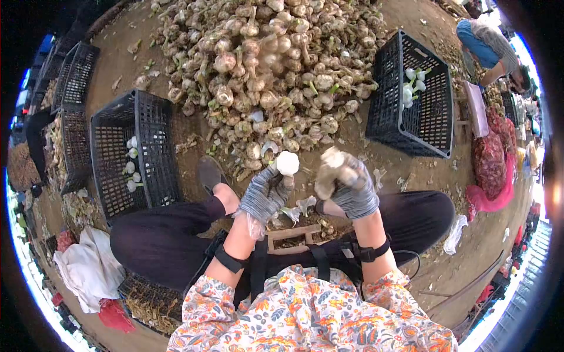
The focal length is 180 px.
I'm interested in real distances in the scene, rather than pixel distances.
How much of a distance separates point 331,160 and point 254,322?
0.846 feet

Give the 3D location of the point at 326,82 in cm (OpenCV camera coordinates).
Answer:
(14.2, -30.1, 49.6)

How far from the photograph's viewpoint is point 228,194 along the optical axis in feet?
1.894

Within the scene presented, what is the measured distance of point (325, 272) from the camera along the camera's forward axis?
353 mm

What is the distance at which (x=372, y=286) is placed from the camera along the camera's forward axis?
0.299 meters

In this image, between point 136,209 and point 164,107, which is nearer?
point 164,107

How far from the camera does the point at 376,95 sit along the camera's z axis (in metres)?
0.596

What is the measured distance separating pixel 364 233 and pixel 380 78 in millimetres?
630

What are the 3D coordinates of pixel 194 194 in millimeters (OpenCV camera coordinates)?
(-340, 61, 649)

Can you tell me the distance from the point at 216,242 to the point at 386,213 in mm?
385

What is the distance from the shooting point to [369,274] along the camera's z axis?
0.309 m

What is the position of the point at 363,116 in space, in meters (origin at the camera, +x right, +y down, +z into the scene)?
(0.332, -0.249, 0.641)

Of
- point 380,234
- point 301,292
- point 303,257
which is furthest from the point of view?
point 303,257

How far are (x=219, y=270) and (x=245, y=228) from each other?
3.90 inches

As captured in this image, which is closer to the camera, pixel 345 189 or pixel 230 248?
pixel 345 189

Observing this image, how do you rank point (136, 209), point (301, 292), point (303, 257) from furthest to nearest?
point (136, 209)
point (303, 257)
point (301, 292)

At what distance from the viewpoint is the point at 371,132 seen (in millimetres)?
627

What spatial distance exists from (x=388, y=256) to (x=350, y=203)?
6.06 inches

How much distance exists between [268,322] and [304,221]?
1.600ft

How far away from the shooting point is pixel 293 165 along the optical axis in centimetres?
33.2

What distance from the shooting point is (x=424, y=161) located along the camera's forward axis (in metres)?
0.678

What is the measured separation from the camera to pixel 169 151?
0.608 m
